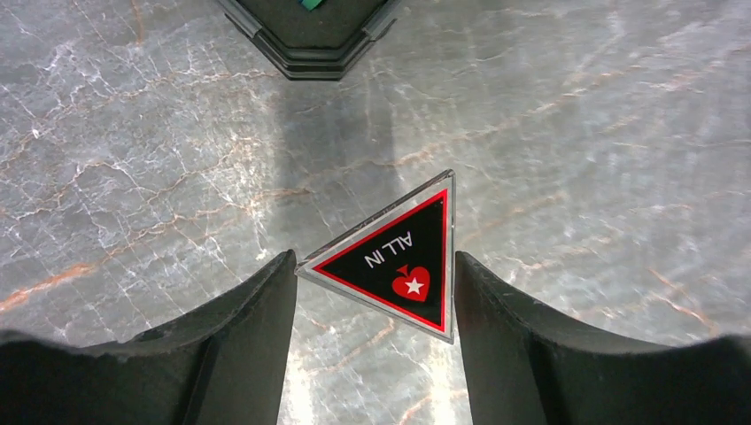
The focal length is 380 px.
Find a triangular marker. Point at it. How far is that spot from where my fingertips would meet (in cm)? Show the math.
Where the fingertips would meet: pixel (376, 261), depth ≈ 14.9 cm
Triangular marker: pixel (384, 265), depth ≈ 13.9 cm
Forward = object depth − fingertip depth = 13.9 − 14.9 = -1.0 cm
Right of the fingertips ≈ 0.3 cm
Down from the fingertips ≈ 0.0 cm
Straight-line distance = √(forward² + right² + down²) = √((-1.0)² + 0.3² + 0.0²) = 1.0 cm
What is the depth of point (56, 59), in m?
0.152
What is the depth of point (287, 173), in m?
0.180
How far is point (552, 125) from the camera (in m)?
0.190
